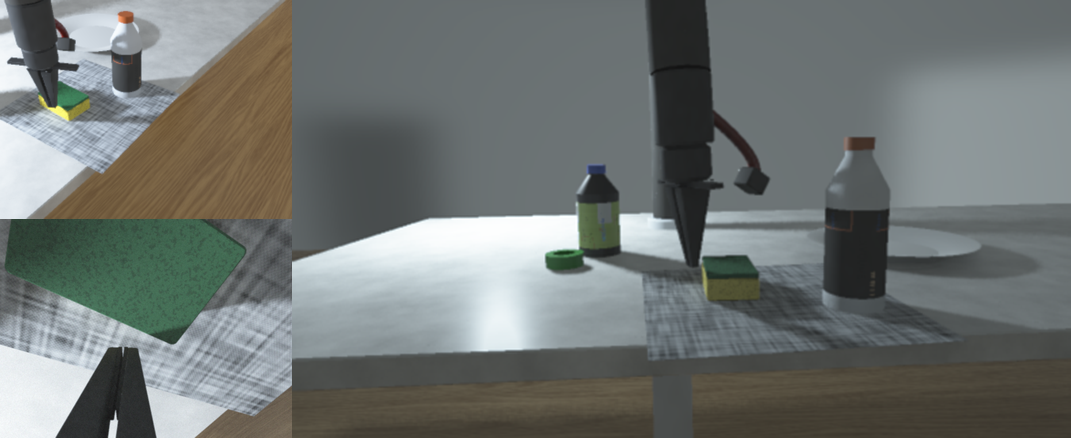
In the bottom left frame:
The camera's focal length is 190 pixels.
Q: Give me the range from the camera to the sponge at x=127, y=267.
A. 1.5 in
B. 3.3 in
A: B
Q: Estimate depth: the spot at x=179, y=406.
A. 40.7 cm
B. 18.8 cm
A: B
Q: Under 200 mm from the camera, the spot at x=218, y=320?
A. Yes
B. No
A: A
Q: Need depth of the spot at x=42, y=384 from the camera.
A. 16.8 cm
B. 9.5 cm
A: A
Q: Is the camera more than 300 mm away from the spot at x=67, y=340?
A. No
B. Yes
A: A
